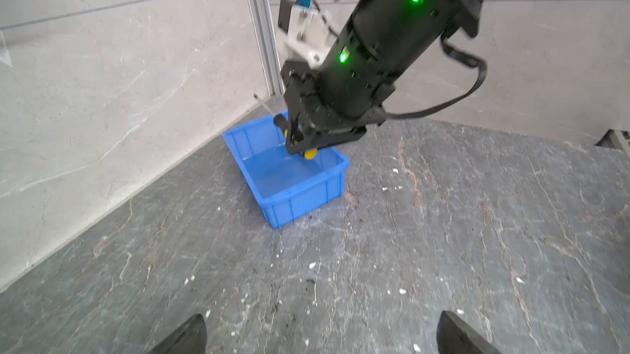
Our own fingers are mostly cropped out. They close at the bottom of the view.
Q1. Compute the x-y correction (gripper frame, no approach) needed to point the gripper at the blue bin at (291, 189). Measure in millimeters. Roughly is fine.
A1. left 35 millimeters, down 34 millimeters

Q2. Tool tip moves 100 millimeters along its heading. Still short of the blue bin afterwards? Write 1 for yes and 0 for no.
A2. 1

